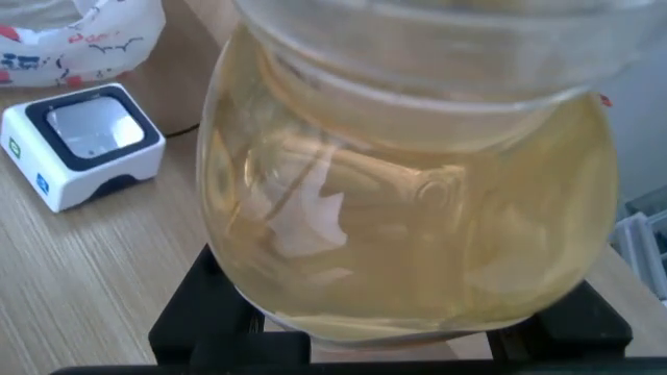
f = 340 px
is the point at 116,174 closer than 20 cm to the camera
no

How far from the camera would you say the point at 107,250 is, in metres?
The depth is 0.353 m.

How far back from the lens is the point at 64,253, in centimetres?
About 32.8 cm from the camera.

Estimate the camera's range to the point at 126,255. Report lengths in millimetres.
Approximately 360 mm.

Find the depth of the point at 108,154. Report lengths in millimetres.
Close to 341 mm.

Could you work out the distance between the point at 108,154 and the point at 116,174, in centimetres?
Straight line: 2.1 cm.

